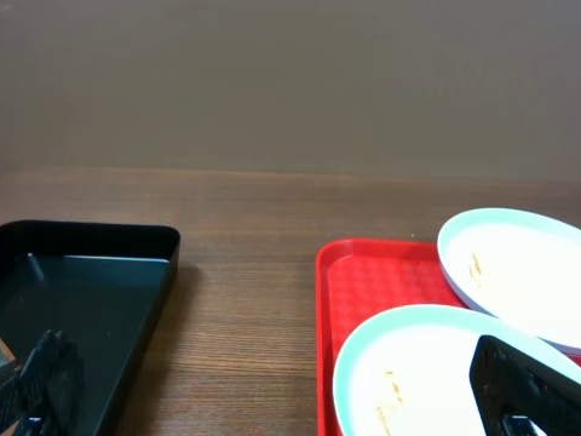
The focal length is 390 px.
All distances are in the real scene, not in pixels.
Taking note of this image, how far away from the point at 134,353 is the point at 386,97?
466 mm

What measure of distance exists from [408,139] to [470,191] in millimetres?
118

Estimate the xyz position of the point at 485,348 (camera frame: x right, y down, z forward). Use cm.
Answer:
(4.4, 3.0, 9.0)

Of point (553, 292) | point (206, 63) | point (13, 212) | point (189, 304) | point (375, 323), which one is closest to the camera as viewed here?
point (375, 323)

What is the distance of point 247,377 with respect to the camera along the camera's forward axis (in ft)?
0.95

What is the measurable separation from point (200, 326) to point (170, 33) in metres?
0.39

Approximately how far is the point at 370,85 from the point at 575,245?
0.31m

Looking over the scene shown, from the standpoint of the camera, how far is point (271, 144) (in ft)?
1.95

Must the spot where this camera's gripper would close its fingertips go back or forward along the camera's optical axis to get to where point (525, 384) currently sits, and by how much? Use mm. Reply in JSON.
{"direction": "back", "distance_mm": 19}

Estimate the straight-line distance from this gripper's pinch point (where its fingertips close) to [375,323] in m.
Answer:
0.23

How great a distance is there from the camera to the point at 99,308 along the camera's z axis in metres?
0.34

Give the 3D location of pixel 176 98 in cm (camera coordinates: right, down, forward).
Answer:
(-16.4, -17.0, 55.6)

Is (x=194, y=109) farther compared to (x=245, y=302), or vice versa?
(x=194, y=109)

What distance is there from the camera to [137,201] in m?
0.51

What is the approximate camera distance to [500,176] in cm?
62.7

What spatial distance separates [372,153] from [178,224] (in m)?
0.31

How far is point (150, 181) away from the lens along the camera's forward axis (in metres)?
0.57

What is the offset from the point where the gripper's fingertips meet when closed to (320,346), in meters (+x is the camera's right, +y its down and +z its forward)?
(0.026, 0.063, 0.201)

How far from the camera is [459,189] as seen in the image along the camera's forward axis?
1.937 ft

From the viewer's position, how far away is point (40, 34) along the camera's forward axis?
0.51m

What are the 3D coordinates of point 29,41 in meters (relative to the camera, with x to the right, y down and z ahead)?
(-0.353, -0.238, 0.514)

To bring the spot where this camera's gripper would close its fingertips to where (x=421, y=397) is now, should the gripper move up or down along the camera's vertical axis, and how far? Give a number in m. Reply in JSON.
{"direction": "down", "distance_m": 0.093}

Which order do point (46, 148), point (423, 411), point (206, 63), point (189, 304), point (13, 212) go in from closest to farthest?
point (423, 411) → point (189, 304) → point (13, 212) → point (206, 63) → point (46, 148)

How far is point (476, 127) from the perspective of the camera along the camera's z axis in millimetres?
587

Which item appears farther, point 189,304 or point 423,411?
point 189,304

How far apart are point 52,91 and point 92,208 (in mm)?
200
